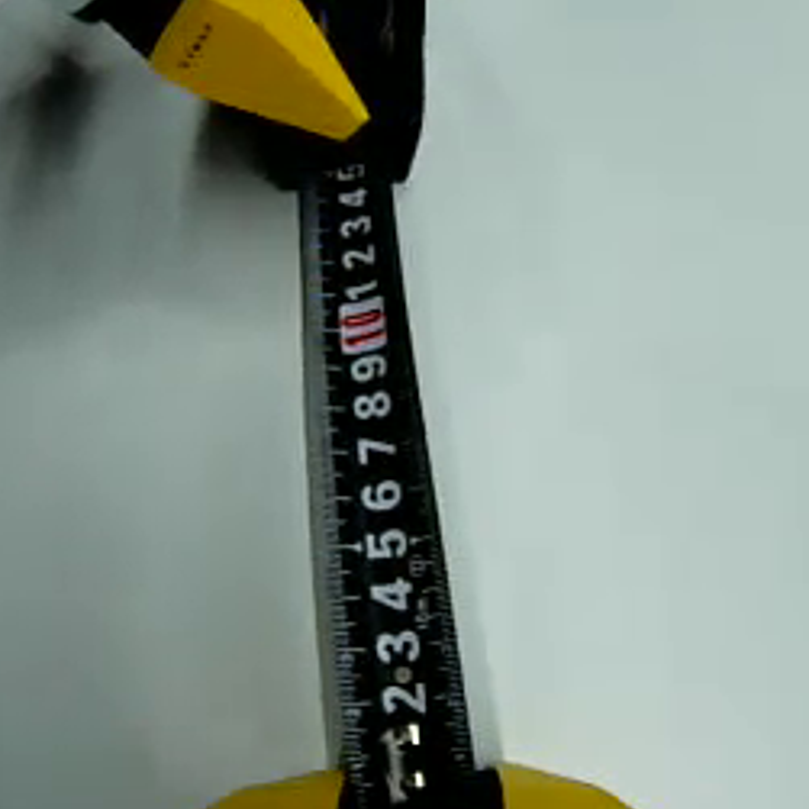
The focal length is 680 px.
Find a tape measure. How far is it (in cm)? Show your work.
Position in the image: (388, 617)
Endpoints: (315, 502), (430, 486)
Size in the image = sqrt((430 - 315)**2 + (502 - 486)**2) = 116 px
Physical size ~ 2.2 cm
Depth = focal length * physical size / size in the image = 680 * 2.2 / 116 = 12.9 cm
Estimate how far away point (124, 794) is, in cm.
12.1
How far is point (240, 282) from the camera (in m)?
0.17
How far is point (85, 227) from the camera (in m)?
0.18
